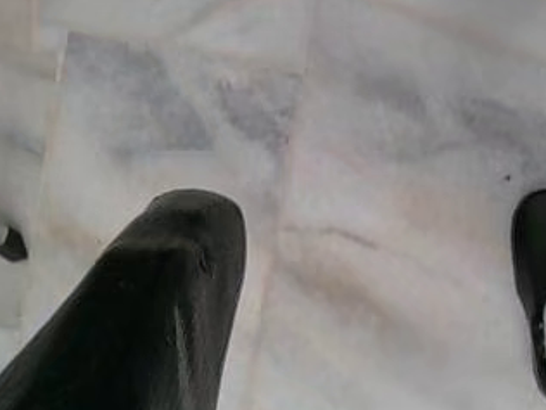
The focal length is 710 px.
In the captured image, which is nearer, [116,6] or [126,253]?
[126,253]

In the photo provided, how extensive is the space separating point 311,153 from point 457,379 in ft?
0.831

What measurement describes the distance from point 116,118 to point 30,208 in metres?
0.136

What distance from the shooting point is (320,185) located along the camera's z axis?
67.2 centimetres

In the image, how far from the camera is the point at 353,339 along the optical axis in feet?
2.207

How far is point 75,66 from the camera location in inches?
29.40

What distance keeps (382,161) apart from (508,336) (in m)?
0.199

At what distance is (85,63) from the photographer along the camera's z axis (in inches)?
29.24

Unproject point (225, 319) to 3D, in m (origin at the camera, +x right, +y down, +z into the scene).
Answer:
(-0.006, 0.015, 0.094)

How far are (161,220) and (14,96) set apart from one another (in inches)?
29.08

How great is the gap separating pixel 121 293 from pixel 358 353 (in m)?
0.623

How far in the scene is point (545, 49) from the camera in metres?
0.597

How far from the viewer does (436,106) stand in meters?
0.632

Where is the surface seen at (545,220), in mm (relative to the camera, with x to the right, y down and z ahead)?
(236, 14, 583)

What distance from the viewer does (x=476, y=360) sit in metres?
0.637

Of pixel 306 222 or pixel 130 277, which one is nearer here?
pixel 130 277

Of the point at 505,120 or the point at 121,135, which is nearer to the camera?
the point at 505,120

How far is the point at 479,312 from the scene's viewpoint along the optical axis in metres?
0.631

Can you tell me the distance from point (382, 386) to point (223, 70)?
1.123 feet

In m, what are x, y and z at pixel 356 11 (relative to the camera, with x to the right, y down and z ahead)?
(0.079, -0.182, 0.650)

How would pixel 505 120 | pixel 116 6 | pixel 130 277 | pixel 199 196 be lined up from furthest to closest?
1. pixel 116 6
2. pixel 505 120
3. pixel 199 196
4. pixel 130 277

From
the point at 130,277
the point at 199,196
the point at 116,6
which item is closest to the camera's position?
the point at 130,277

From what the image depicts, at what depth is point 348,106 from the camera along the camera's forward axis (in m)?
0.659
